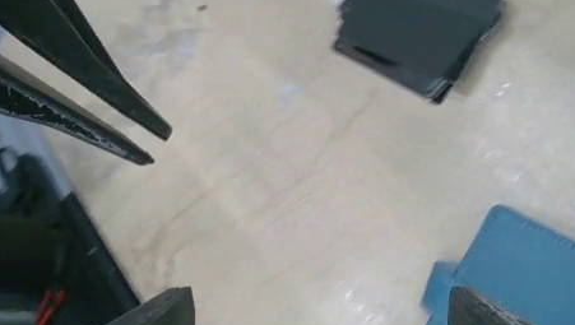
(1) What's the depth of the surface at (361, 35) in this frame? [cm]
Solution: It's roughly 32.6 centimeters from the lens.
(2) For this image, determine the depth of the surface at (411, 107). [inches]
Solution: I'd say 12.2 inches.
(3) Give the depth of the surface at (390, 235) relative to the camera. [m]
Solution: I'd estimate 0.300 meters.
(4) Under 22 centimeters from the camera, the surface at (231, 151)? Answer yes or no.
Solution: No
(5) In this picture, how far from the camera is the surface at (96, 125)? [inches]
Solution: Approximately 8.0 inches.
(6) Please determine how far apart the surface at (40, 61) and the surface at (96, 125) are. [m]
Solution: roughly 0.420 meters
